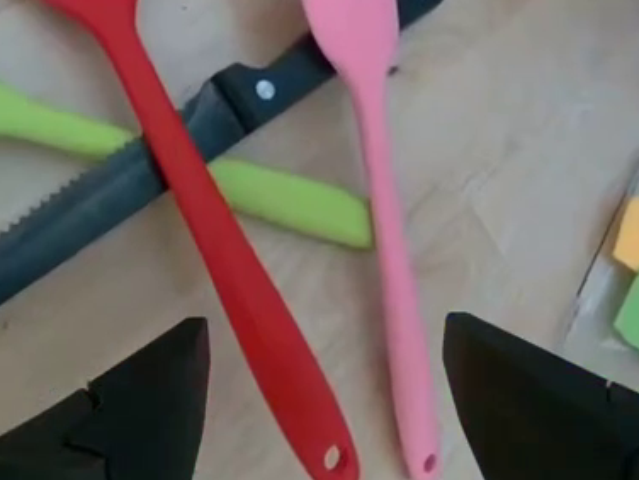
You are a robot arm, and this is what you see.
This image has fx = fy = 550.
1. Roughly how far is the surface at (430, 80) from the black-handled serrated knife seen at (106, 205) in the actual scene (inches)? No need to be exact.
Just about 5 in.
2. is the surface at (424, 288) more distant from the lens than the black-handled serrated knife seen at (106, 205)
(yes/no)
yes
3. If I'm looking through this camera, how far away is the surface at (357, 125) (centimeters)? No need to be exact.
About 18 cm from the camera.
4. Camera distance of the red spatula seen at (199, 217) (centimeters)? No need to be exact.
Its depth is about 15 cm.
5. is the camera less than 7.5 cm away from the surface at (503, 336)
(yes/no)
no
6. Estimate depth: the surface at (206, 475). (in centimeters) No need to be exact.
It's 16 cm away.
